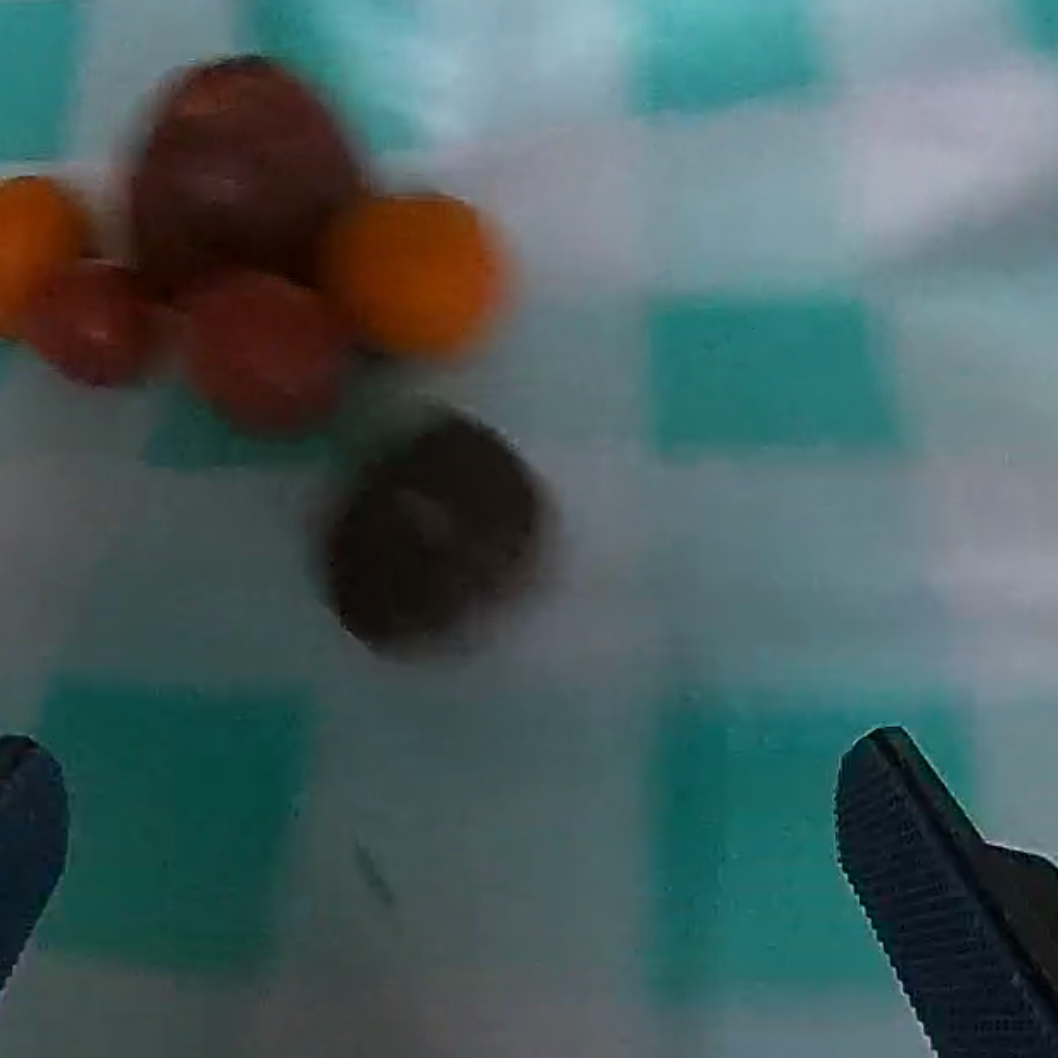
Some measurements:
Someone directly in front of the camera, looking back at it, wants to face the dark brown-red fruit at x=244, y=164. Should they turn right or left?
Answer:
right
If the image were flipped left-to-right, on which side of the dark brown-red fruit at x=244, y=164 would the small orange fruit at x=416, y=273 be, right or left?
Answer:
left
